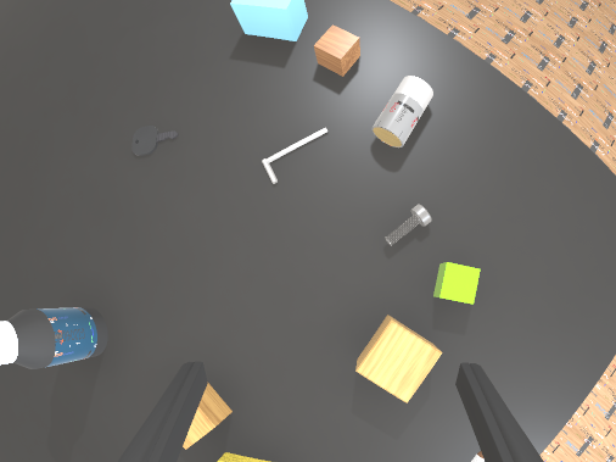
The vector from the bolt located at (409, 223) to the block located at (457, 283) has a length of 0.05 m.
Relative to the camera, the hex key located at (287, 150) is deeper than the block located at (457, 283) by 0.05 m.
Between point (23, 254) and the battery located at (403, 111), the one closer to the camera is the battery located at (403, 111).
The distance between the camera and the cube located at (207, 416) comes out to 0.23 m.
Subtracting the depth of the bolt located at (409, 223) from that of point (581, 116) gives 0.82 m.
From where the picture was taken, point (498, 380) is about 0.23 m away.
From the viewpoint of this photo, point (350, 394) is 0.25 m away.
